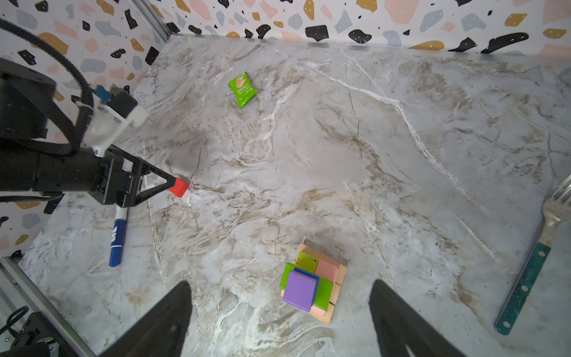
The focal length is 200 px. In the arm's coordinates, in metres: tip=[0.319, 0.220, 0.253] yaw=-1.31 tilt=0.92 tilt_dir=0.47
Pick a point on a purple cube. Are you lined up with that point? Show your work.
Purple cube: pixel (299, 290)
Going straight down, the gripper lands at: (313, 280)
Error right in the image ≈ -0.014 m
Error up in the image ≈ -0.009 m
Image right, in the arm's axes = (cos(yaw), sin(yaw)) = (cos(-1.31), sin(-1.31)) = (0.258, -0.966)
Image up, in the arm's axes = (-sin(yaw), cos(yaw)) = (0.966, 0.258)
Move = error right × image right + error up × image up = -0.014 × (0.258, -0.966) + (-0.009) × (0.966, 0.258) = (-0.012, 0.011) m
New position = tip + move = (0.319, 0.220) + (-0.012, 0.011) = (0.307, 0.231) m
Length of the move = √((-0.012)² + 0.011²) = 0.016 m
Lined up (within 0.02 m)? 0.016 < 0.02, so yes
